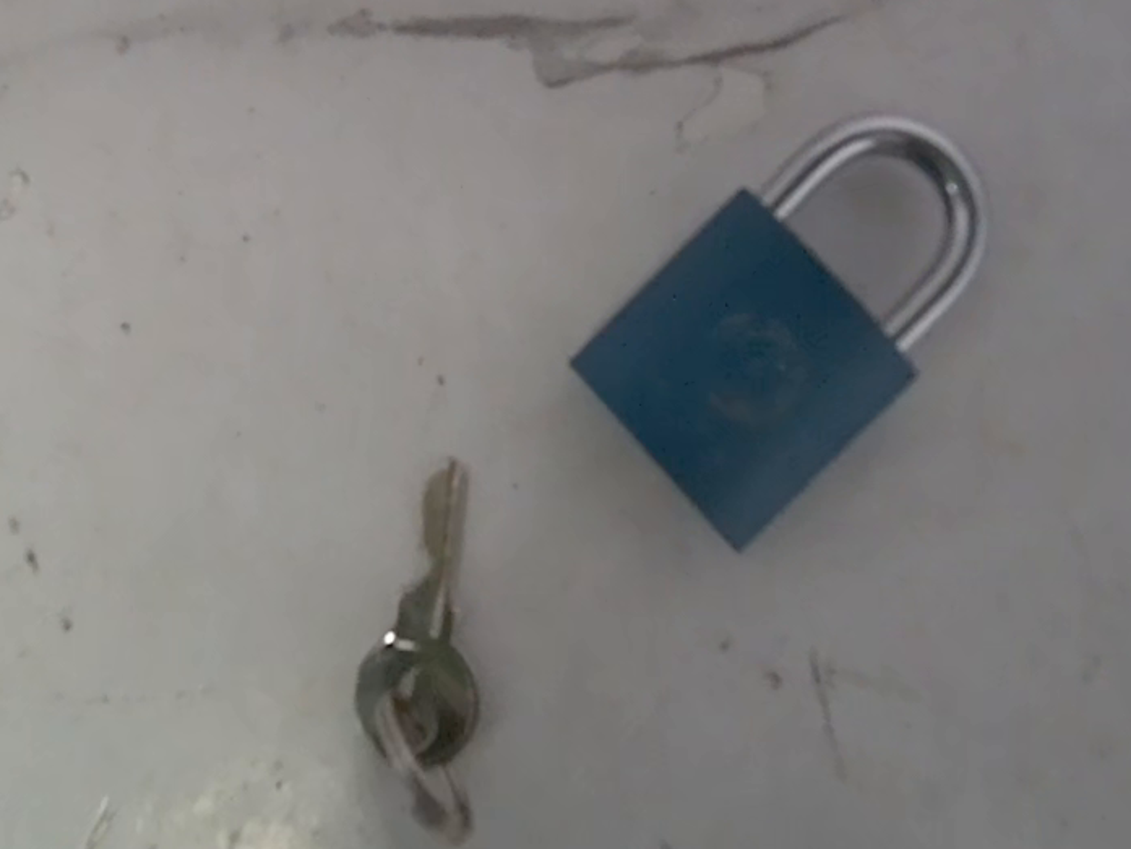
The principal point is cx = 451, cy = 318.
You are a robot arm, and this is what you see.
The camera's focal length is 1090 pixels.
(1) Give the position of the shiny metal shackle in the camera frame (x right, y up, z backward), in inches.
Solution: (1.7, 0.6, -4.4)
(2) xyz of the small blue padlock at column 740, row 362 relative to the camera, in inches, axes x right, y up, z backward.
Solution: (1.1, -0.2, -4.2)
